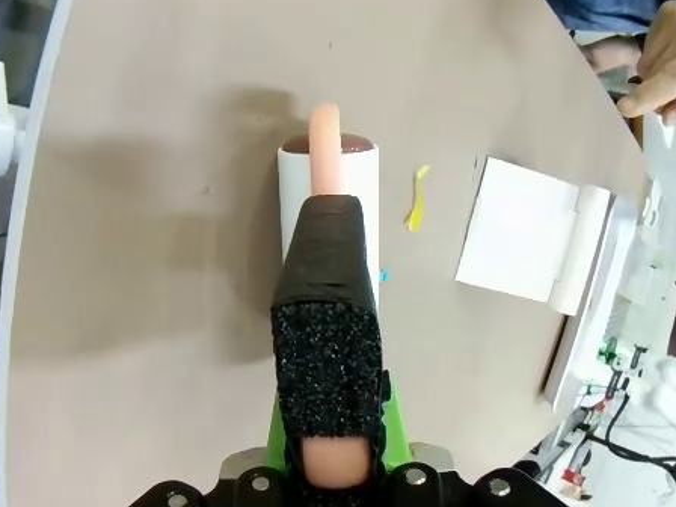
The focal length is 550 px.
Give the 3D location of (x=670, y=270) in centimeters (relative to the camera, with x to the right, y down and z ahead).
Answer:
(224.3, 12.7, 322.4)

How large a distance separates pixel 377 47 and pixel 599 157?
1.828 ft

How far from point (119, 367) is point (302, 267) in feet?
0.463

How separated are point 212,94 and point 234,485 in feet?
0.536

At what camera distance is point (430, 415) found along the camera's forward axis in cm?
48.7

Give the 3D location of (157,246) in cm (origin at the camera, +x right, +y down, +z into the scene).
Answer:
(-7.3, -0.3, 21.5)

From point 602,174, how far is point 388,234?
556 mm

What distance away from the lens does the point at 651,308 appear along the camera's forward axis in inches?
129.98

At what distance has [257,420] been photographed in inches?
11.70

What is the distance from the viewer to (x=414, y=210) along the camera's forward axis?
357 mm

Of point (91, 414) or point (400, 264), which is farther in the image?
point (400, 264)

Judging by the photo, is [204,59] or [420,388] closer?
[204,59]

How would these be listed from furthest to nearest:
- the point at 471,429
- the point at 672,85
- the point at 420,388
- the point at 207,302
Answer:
the point at 471,429
the point at 420,388
the point at 672,85
the point at 207,302

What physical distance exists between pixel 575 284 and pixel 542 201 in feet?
0.241

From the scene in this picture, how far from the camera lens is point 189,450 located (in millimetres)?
262

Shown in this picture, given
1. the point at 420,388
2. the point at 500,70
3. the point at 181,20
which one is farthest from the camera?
the point at 420,388

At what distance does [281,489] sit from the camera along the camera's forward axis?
0.324 feet

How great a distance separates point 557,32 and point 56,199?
490mm

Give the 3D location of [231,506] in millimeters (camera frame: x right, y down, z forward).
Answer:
(-20, 48, 96)

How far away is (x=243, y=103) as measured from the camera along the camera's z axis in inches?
9.00

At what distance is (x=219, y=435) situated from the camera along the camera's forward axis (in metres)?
0.276

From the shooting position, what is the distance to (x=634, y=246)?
2125 mm

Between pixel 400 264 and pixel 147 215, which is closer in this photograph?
pixel 147 215
